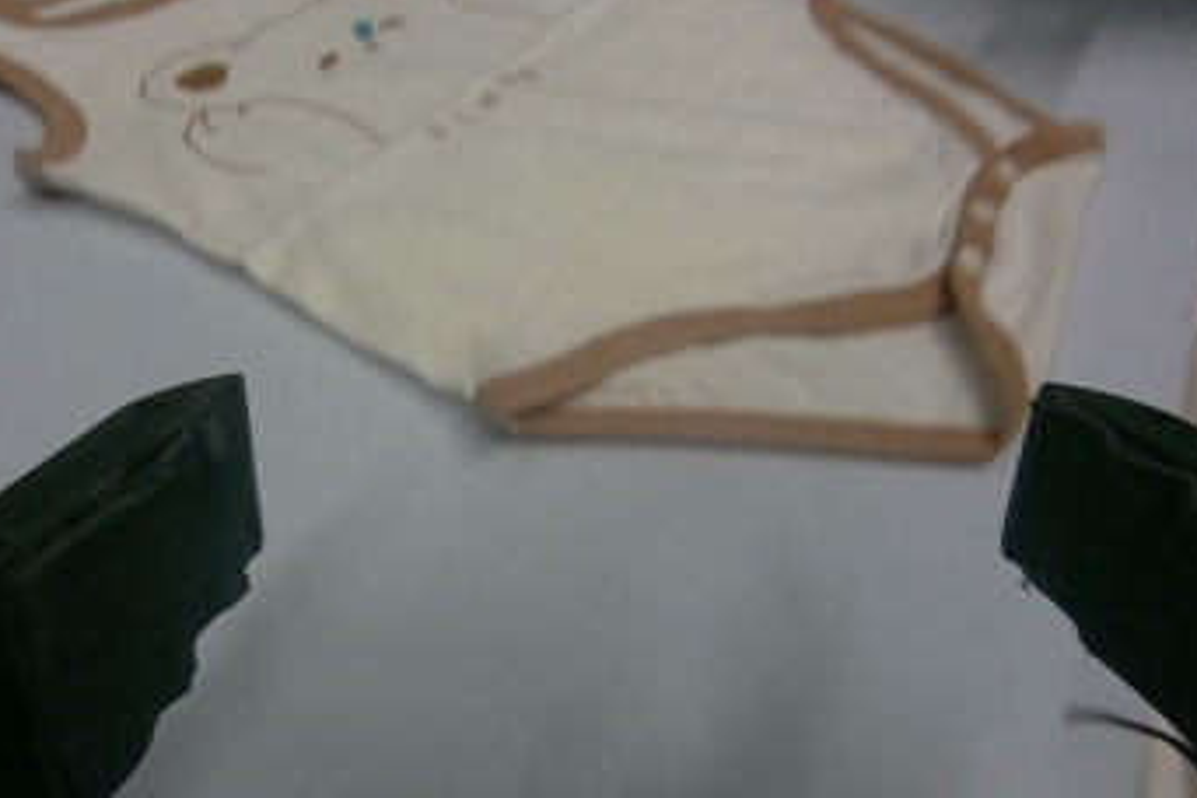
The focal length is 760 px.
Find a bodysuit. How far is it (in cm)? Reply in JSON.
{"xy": [607, 204], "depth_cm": 24.6}
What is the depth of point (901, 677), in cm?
14.7
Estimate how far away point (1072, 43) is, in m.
0.327
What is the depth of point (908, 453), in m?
0.181
